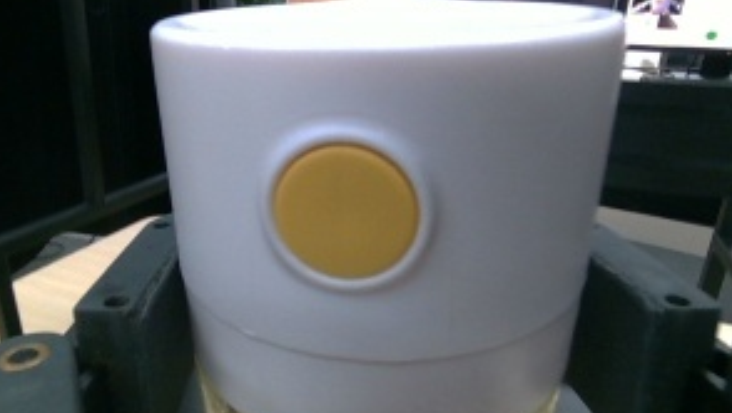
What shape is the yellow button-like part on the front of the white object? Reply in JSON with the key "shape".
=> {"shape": "circle"}
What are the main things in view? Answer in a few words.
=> White cylindrical container, dark gripper jaws, light wooden surface
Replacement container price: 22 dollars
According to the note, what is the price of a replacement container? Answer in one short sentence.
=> A replacement container costs 22 dollars.
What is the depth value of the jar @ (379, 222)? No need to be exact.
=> 6 cm
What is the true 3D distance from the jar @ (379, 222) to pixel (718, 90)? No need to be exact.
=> 30 cm
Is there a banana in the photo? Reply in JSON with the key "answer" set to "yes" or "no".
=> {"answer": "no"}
